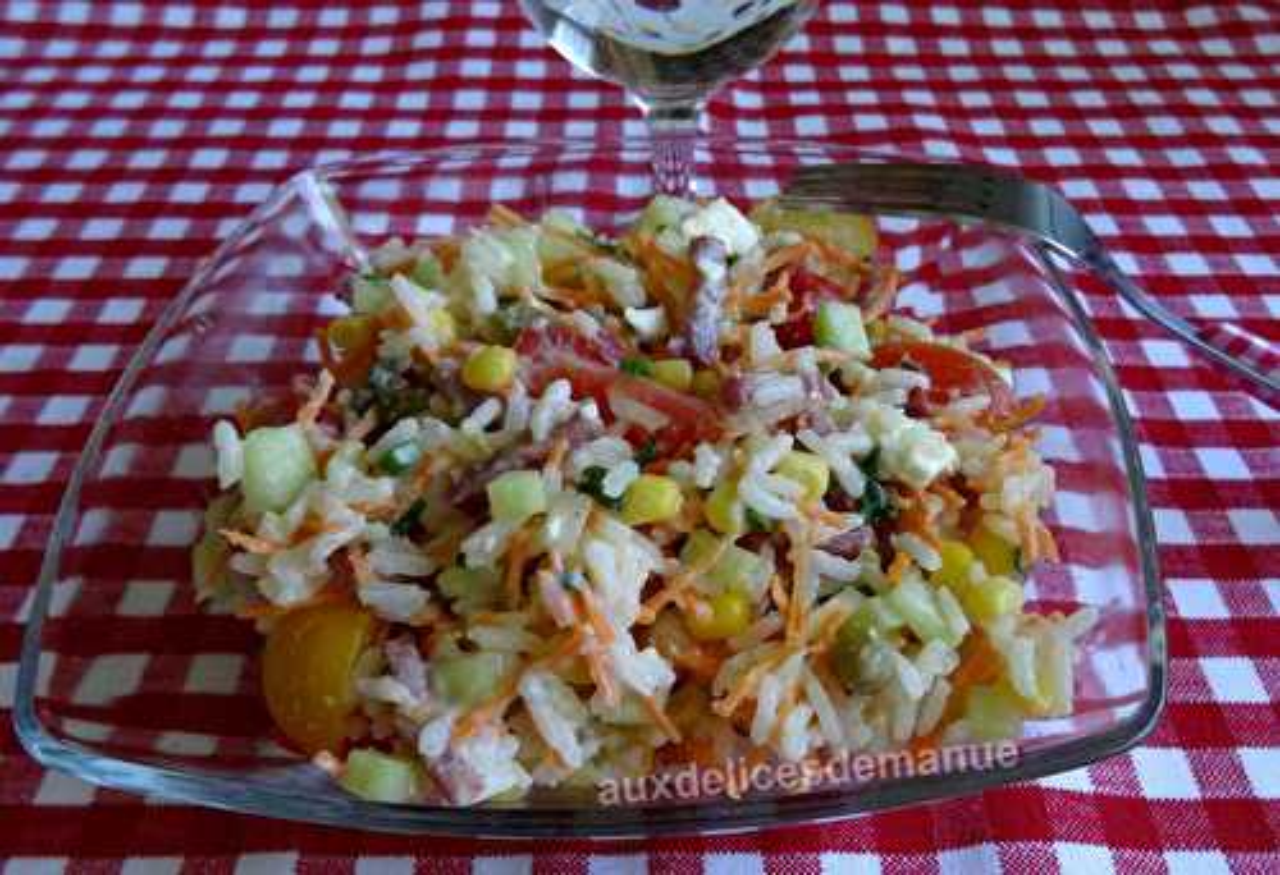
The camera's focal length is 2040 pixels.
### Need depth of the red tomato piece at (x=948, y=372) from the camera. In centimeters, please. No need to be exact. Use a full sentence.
The distance between the lens and the red tomato piece at (x=948, y=372) is 41 cm.

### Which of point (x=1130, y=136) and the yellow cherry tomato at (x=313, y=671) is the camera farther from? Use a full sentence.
Between point (x=1130, y=136) and the yellow cherry tomato at (x=313, y=671), the object deeper in the scene is point (x=1130, y=136).

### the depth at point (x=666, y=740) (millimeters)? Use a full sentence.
Relative to the camera, point (x=666, y=740) sits at a depth of 353 mm.

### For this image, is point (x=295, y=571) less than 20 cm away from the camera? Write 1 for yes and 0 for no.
0

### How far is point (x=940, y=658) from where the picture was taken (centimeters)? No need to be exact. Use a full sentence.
The depth of point (x=940, y=658) is 36 cm.

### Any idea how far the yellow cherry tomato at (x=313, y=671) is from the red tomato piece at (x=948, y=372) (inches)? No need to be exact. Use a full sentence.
The real-world distance between the yellow cherry tomato at (x=313, y=671) and the red tomato piece at (x=948, y=372) is approximately 6 in.

